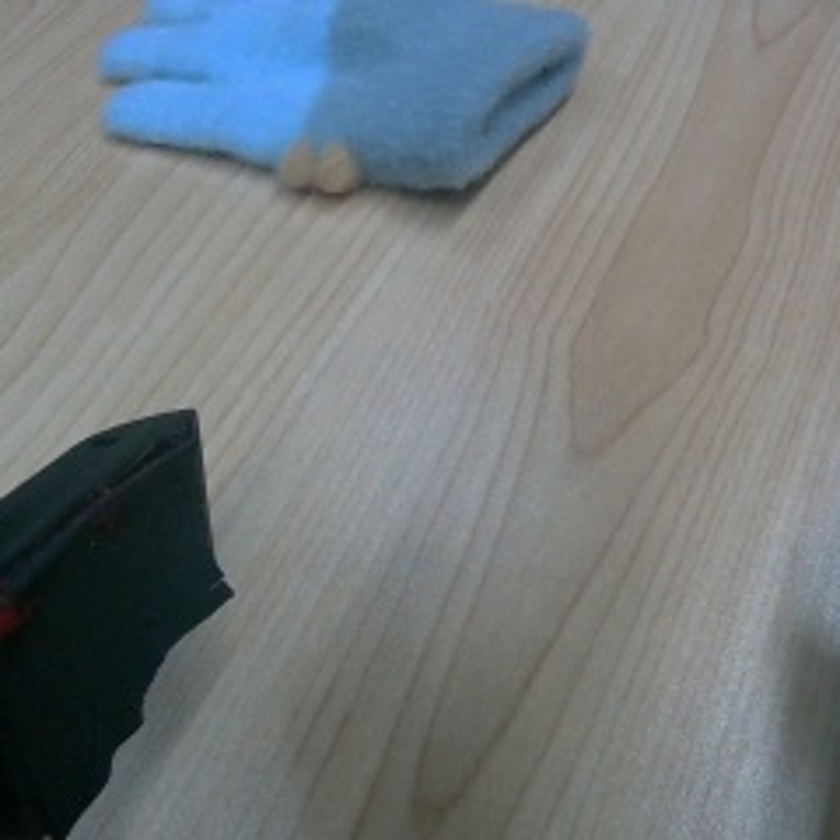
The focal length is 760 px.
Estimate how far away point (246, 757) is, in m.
0.104
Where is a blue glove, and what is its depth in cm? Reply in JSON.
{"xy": [351, 92], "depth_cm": 16.8}
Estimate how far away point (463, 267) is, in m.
0.154
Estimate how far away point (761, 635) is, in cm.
10.8
